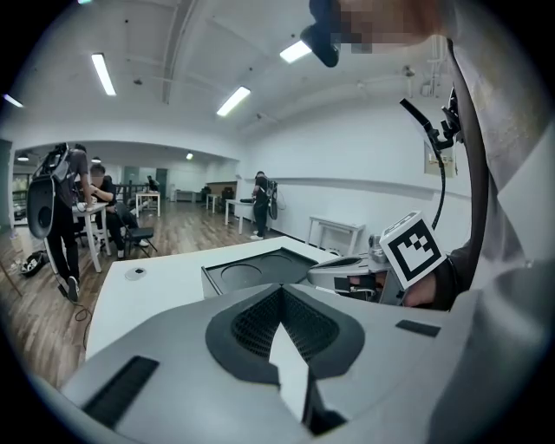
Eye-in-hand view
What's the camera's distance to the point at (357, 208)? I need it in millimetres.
It's 2081 mm away.

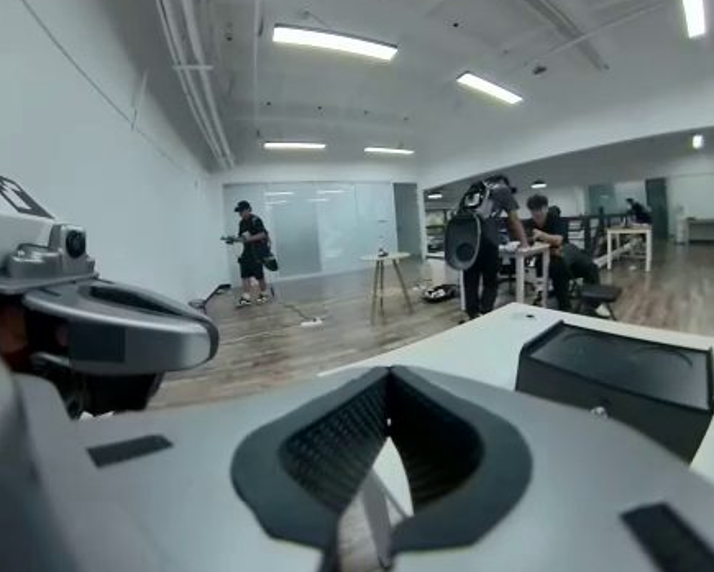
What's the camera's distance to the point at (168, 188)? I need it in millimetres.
It's 2543 mm away.

